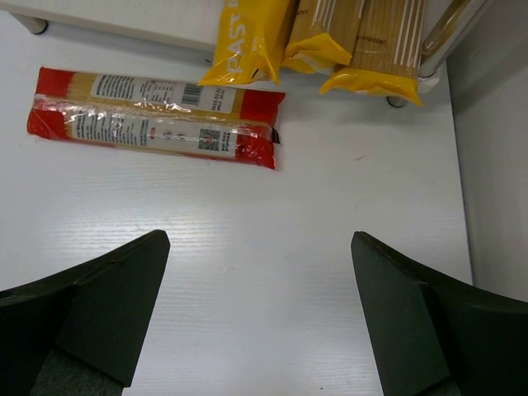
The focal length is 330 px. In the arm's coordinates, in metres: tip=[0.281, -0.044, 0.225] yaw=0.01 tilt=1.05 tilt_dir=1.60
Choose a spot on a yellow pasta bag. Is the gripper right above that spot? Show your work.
Yellow pasta bag: pixel (256, 28)
Going straight down, the gripper lands at: (274, 248)
Gap right in the image ≈ -0.011 m
Gap up in the image ≈ 0.182 m
Image right, in the arm's axes = (cos(yaw), sin(yaw)) = (cos(0.01), sin(0.01)) = (1.000, 0.010)
Image up, in the arm's axes = (-sin(yaw), cos(yaw)) = (-0.010, 1.000)
Move = gap right × image right + gap up × image up = -0.011 × (1.000, 0.010) + 0.182 × (-0.010, 1.000) = (-0.013, 0.182) m
Target = tip + move = (0.281, -0.044) + (-0.013, 0.182) = (0.268, 0.138) m
Distance to move = √((-0.013)² + 0.182²) = 0.182 m
Lined up (within 0.02 m)? 0.182 ≥ 0.02, so no
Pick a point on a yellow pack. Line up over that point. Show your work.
Yellow pack: pixel (322, 44)
Going straight down, the gripper lands at: (274, 248)
Gap right in the image ≈ 0.044 m
Gap up in the image ≈ 0.159 m
Image right, in the arm's axes = (cos(yaw), sin(yaw)) = (cos(0.01), sin(0.01)) = (1.000, 0.010)
Image up, in the arm's axes = (-sin(yaw), cos(yaw)) = (-0.010, 1.000)
Move = gap right × image right + gap up × image up = 0.044 × (1.000, 0.010) + 0.159 × (-0.010, 1.000) = (0.042, 0.159) m
Target = tip + move = (0.281, -0.044) + (0.042, 0.159) = (0.323, 0.115) m
Distance to move = √(0.042² + 0.159²) = 0.164 m
Lined up to begin with (within 0.02 m)? 0.164 ≥ 0.02, so no
